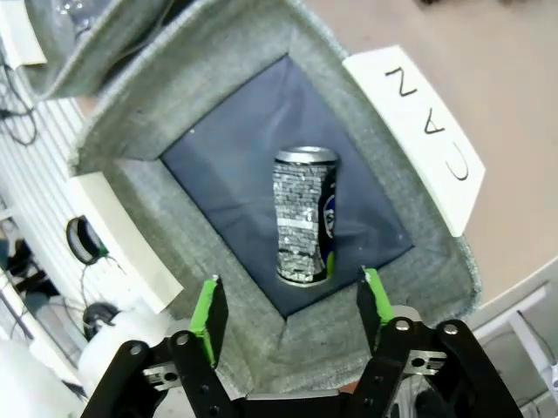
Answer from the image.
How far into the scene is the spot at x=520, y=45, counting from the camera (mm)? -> Maybe 161 millimetres.
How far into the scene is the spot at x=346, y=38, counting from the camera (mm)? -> Maybe 212 millimetres.
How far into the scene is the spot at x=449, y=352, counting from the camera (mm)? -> Maybe 85 millimetres.
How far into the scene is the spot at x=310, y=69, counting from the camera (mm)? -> Maybe 225 millimetres.
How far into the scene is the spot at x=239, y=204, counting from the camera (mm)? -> Maybe 276 millimetres.
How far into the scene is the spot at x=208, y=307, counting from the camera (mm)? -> Maybe 124 millimetres.
